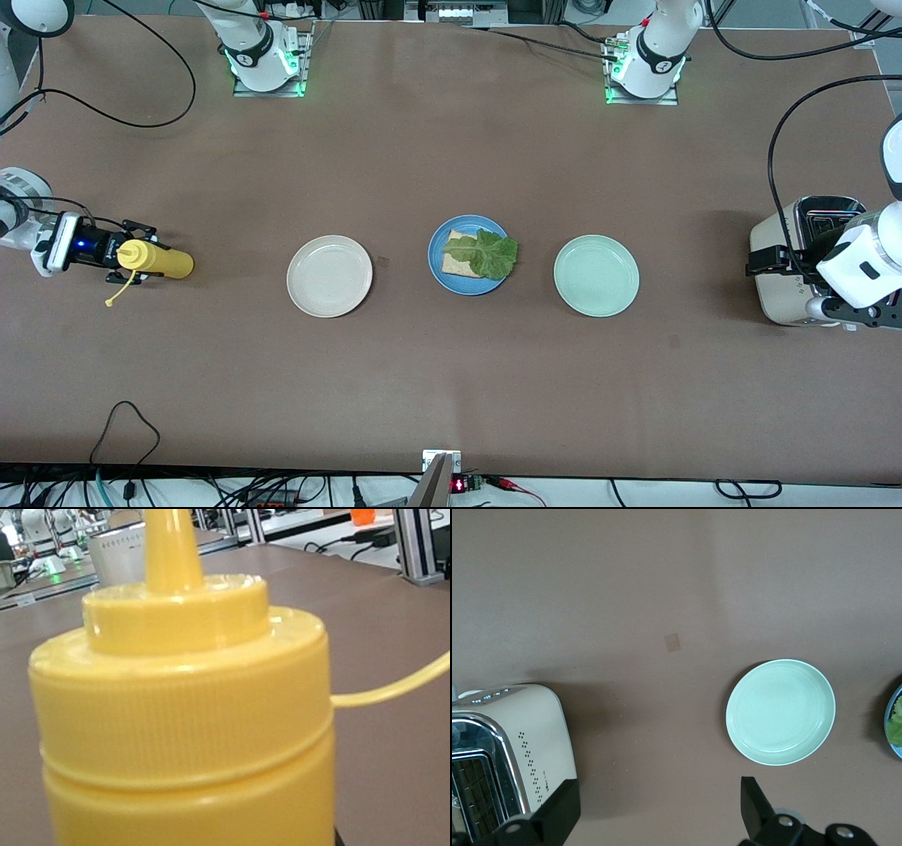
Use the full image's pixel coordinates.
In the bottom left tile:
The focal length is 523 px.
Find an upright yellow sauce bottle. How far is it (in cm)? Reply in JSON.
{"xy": [186, 764], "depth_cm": 9.2}
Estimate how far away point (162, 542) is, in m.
0.100
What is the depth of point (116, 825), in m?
0.095
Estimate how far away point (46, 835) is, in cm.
36.2
